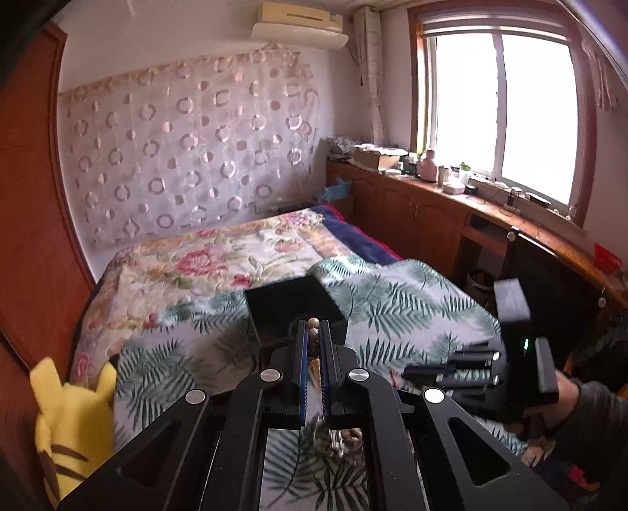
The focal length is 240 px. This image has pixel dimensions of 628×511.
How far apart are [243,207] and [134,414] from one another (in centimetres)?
207.0

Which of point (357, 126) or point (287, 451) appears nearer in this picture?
point (287, 451)

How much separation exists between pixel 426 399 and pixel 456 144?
212.9 centimetres

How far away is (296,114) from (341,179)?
2.449ft

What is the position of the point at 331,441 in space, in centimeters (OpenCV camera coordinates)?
(2.2, 20.5, 23.1)

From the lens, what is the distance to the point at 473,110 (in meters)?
1.255

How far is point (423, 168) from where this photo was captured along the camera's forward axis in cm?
156.6

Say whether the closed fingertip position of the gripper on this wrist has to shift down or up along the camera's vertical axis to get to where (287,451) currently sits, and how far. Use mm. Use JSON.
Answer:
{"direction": "down", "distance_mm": 180}

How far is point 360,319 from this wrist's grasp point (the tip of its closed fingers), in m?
0.296

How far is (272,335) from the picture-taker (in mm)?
378

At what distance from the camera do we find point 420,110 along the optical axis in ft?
5.186

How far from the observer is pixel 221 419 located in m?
0.063

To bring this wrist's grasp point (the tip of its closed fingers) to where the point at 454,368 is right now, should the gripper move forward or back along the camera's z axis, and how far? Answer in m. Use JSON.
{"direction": "forward", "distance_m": 0.088}

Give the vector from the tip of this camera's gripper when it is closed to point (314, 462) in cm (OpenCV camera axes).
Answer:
(0.1, 18.8, 8.0)

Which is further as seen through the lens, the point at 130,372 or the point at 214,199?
the point at 214,199

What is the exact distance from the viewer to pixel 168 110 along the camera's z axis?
4.454 feet

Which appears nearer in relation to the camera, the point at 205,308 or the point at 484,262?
the point at 205,308

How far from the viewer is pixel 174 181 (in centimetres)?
168.1

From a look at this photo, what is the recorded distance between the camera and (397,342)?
36.1 centimetres

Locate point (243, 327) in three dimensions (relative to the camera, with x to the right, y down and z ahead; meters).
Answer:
(-0.121, 0.102, 0.395)

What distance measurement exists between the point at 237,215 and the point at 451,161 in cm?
192.1

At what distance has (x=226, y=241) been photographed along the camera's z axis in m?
1.296

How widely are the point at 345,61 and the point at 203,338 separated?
2644mm

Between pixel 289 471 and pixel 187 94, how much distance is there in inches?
87.06

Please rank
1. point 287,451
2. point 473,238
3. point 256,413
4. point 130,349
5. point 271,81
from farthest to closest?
point 271,81 → point 473,238 → point 130,349 → point 287,451 → point 256,413

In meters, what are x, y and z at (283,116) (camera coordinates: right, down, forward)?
(-0.264, -1.336, 1.838)

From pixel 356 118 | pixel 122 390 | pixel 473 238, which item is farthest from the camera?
pixel 356 118
